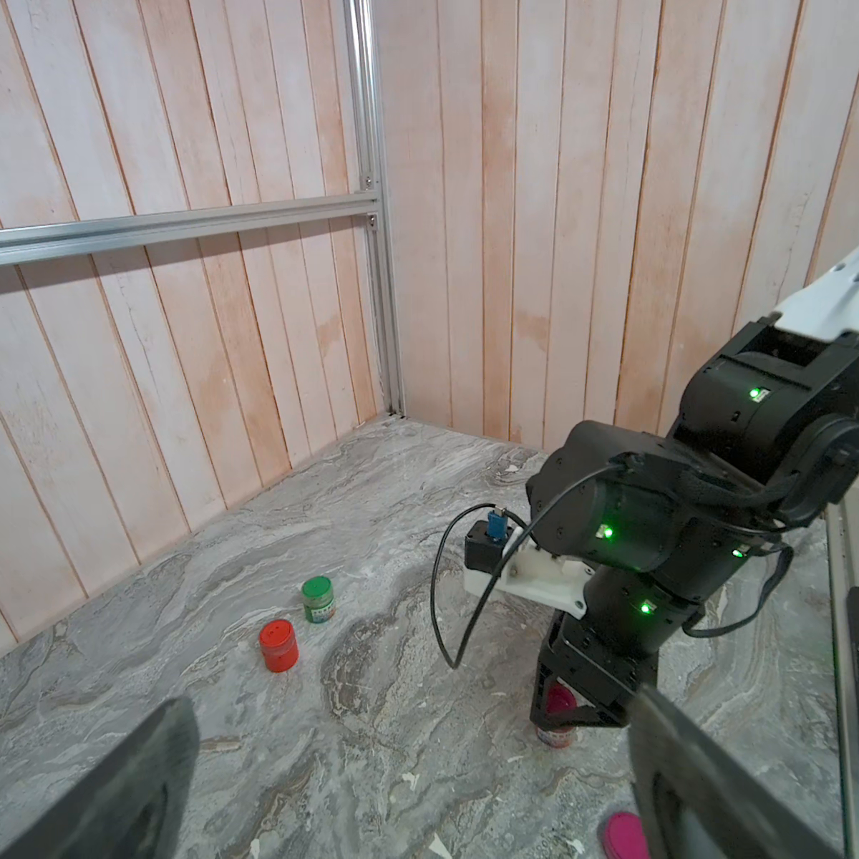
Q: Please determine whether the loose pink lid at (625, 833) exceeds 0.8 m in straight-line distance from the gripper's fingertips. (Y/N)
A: N
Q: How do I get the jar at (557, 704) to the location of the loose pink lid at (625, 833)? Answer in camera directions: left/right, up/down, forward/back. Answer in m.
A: 0.034 m to the right, 0.061 m down and 0.038 m back
